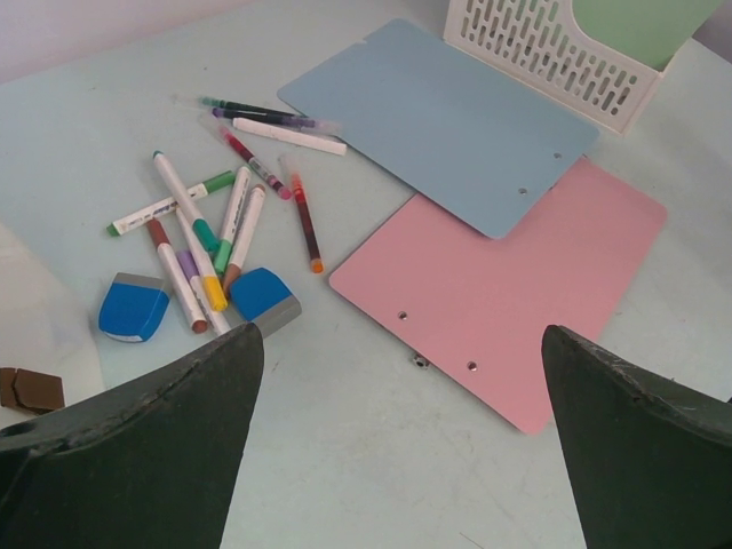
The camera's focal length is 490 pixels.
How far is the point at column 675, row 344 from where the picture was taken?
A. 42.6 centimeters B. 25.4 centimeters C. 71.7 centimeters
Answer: A
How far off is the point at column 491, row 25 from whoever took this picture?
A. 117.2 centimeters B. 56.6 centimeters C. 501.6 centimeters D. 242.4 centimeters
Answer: B
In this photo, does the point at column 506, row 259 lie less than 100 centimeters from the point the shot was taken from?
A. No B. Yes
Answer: B
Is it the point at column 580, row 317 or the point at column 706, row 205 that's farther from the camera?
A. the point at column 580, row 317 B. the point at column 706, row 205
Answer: B
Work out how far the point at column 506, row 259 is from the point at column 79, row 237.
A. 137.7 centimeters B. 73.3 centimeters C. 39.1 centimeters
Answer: C
